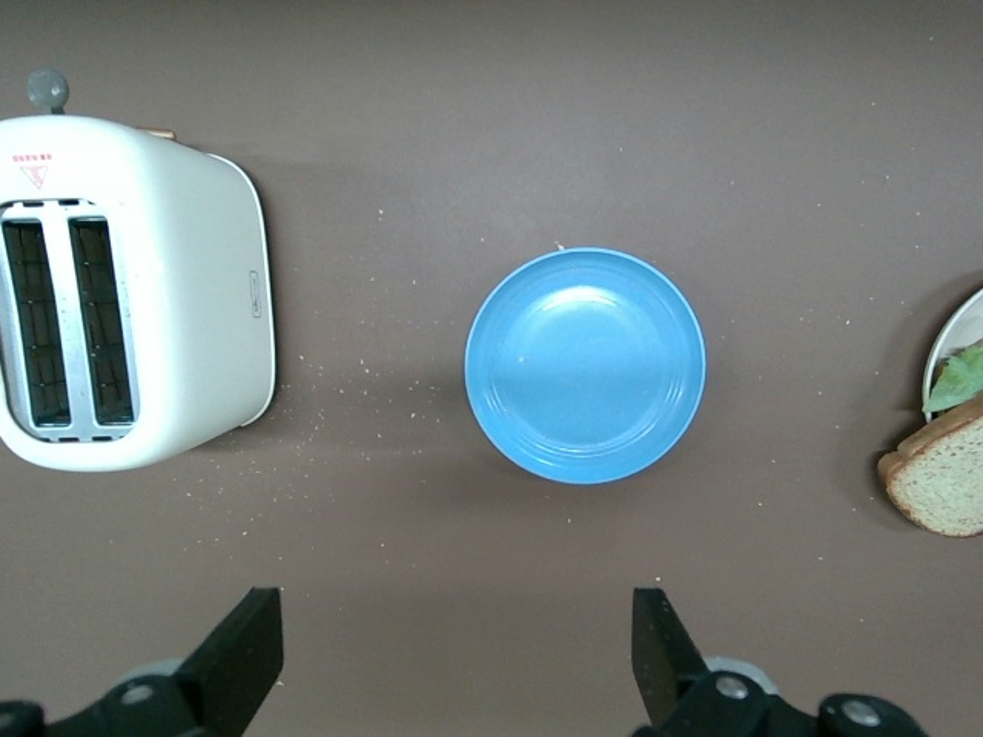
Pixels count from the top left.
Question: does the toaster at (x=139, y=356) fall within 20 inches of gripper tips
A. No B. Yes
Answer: B

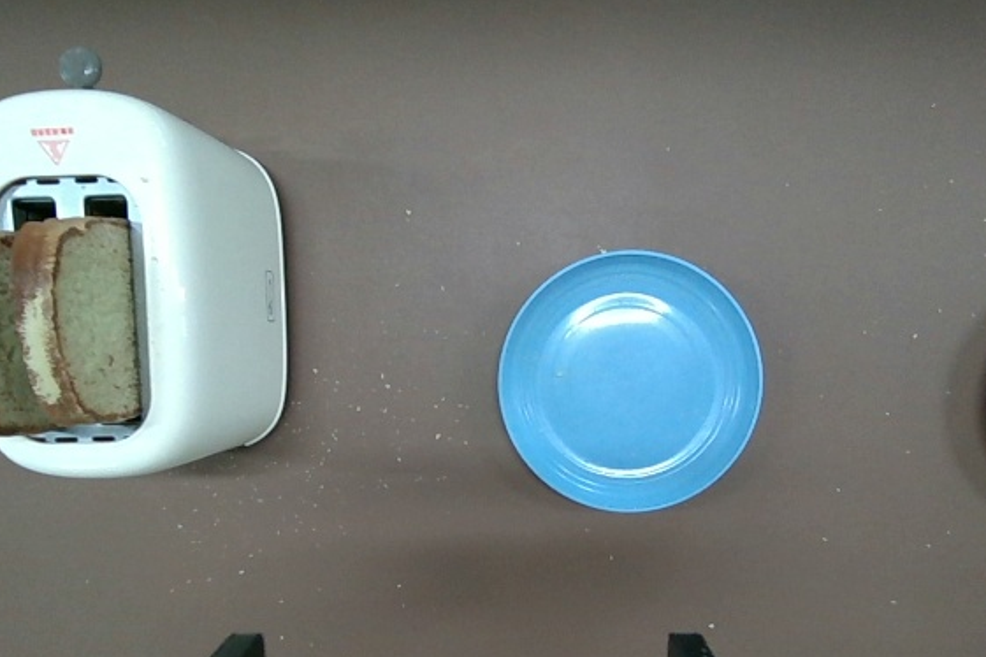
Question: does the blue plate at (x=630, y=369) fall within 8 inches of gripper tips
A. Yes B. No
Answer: B

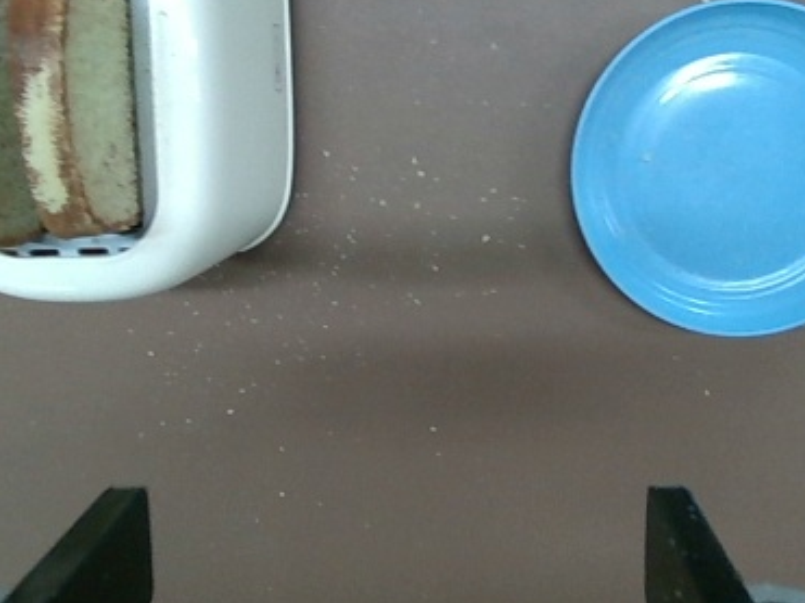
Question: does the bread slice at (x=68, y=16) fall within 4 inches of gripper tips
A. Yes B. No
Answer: B

